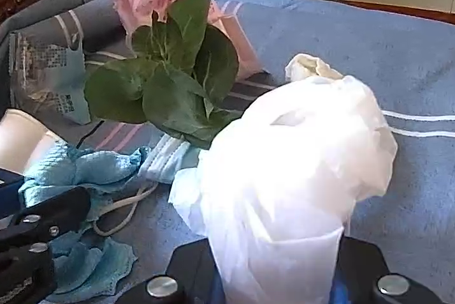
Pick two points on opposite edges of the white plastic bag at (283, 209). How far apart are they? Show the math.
Actual size ≈ 5.5 cm
Edges: (210, 245), (394, 157)
Size in pixels = sqrt((394 - 210)^2 + (245 - 157)^2) = 204 px
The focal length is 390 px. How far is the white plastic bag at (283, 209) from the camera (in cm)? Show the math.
Distance = focal length * actual size / size in pixels = 390 * 5.5 / 204 = 10.5 cm
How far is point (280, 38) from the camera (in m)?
0.308
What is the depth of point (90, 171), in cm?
19.4
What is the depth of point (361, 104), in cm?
10.8
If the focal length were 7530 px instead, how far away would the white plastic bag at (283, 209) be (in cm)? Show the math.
Distance = focal length * actual size / size in pixels = 7530 * 5.5 / 204 = 203.0 cm
